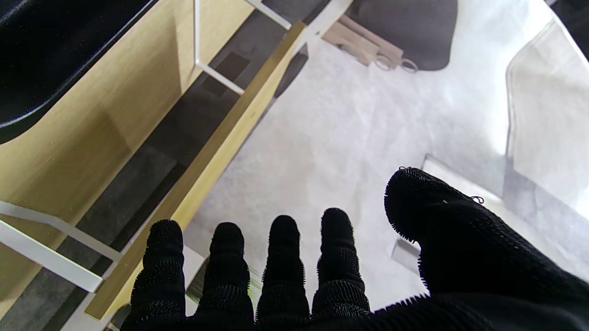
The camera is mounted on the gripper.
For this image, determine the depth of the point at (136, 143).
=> 45.1 centimeters
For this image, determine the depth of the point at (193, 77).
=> 51.7 centimeters
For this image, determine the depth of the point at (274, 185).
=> 50.0 centimeters
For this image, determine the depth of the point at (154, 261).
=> 10.9 centimeters
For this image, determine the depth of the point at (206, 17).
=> 43.0 centimeters
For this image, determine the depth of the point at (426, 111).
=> 64.7 centimeters
